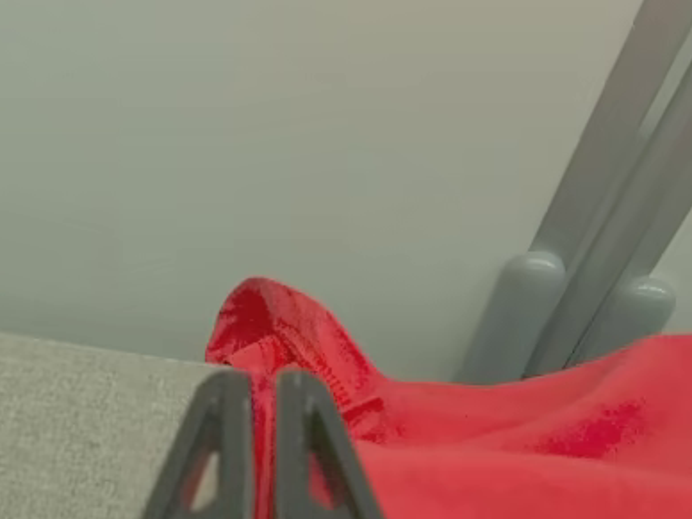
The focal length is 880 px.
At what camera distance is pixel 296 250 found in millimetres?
544

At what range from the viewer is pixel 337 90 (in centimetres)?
48.3

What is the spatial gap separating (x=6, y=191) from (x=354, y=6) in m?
0.231

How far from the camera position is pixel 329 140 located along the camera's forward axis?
499 millimetres

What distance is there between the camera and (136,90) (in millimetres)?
479

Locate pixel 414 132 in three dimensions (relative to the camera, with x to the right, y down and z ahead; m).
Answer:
(0.037, -0.069, 0.499)

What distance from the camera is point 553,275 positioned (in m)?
0.557

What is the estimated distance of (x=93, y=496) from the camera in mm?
204

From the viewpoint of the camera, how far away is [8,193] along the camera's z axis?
20.16 inches

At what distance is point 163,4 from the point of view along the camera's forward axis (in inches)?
17.76

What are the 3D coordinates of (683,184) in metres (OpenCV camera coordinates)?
(0.186, -0.041, 0.517)

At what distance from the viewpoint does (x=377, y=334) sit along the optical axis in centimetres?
58.4

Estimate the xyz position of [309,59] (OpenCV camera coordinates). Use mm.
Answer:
(-20, -105, 471)
